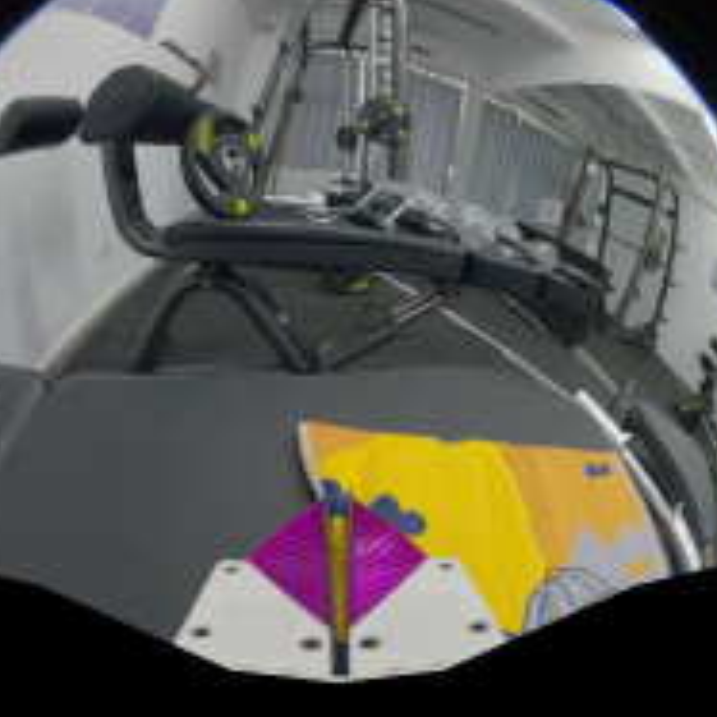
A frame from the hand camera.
In camera coordinates, pixel <557, 136> has a depth of 384.0 cm.
Pixel <323, 277> lies at roughly 195.7 cm from the camera.
Checking pixel <496, 277> against pixel <485, 496>, the one with less depth is pixel <485, 496>.
Measured from the camera, pixel <300, 446> is 23.2 cm away.
In camera coordinates, pixel <162, 354> has a depth of 118.1 cm.
